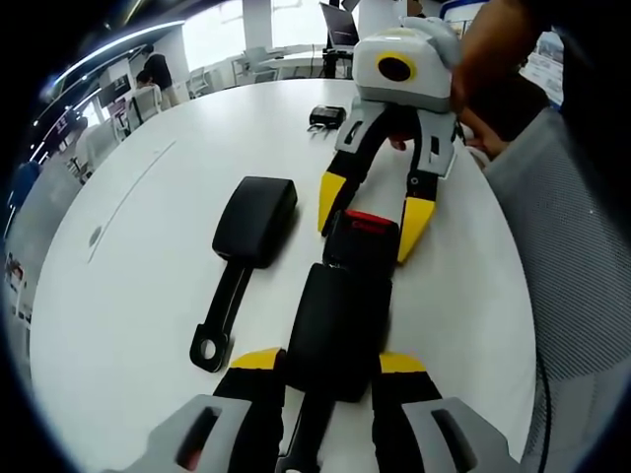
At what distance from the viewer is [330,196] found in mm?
158

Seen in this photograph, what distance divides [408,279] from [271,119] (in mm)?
328

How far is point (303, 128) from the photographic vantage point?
0.271 metres

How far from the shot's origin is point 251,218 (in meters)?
0.143

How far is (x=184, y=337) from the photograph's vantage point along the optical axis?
121mm

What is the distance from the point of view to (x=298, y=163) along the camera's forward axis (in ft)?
0.725

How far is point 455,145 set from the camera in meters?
0.270

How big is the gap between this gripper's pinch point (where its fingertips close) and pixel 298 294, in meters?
0.045

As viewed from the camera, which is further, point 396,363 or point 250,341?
point 250,341

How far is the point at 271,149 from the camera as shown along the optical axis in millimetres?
240

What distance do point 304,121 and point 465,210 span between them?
26.7cm

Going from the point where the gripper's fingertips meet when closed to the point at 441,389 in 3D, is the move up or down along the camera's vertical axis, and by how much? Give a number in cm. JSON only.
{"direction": "down", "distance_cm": 3.6}

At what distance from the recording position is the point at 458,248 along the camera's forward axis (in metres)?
0.161

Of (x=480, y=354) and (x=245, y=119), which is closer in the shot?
(x=480, y=354)

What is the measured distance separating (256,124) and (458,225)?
0.330 meters

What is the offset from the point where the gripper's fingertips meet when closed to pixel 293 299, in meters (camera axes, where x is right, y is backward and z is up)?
(-0.025, -0.024, 0.026)

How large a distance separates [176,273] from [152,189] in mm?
175

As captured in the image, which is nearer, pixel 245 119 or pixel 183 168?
pixel 183 168

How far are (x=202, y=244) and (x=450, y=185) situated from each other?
0.270 metres

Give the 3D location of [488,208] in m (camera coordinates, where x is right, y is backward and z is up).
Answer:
(0.196, -0.191, 0.051)

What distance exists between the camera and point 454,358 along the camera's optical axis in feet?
0.372

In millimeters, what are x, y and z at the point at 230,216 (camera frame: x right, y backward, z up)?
(-72, -144, 26)

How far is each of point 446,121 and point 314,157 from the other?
151mm

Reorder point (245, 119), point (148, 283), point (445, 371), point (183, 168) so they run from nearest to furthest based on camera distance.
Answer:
point (445, 371) → point (148, 283) → point (183, 168) → point (245, 119)

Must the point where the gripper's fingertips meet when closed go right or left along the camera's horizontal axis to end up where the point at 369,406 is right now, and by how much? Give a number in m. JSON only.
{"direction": "right", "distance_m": 0.024}

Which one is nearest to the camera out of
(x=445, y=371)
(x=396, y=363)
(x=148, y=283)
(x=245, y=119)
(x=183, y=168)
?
(x=396, y=363)

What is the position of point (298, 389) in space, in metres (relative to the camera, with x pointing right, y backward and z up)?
(-0.015, -0.097, -0.077)
